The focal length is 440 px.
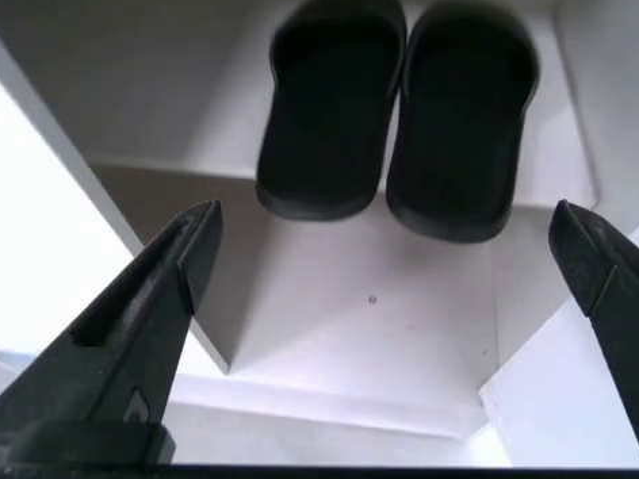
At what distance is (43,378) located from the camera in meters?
0.076

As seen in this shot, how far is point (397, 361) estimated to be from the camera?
0.408 metres

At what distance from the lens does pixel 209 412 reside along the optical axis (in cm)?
40.3

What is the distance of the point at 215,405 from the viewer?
40.8cm

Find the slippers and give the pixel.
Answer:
(454, 144)

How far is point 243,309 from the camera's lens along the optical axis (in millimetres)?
451

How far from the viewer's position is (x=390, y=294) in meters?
0.443
